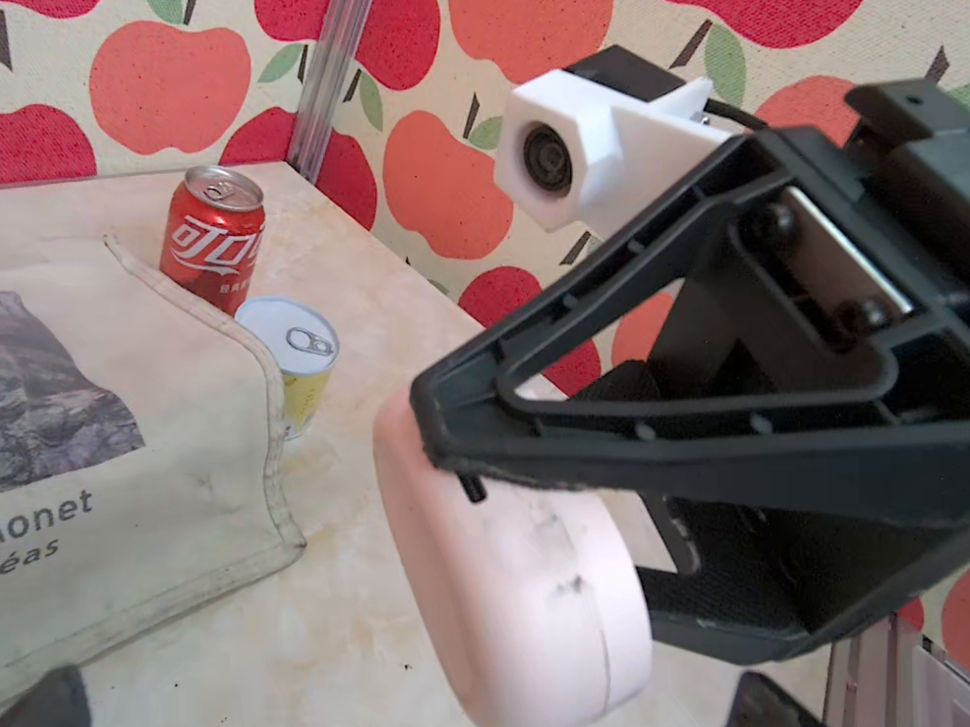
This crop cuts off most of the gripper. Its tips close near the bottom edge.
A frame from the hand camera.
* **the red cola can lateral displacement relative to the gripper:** left 13.0 cm
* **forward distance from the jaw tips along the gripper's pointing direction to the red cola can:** 35.9 cm
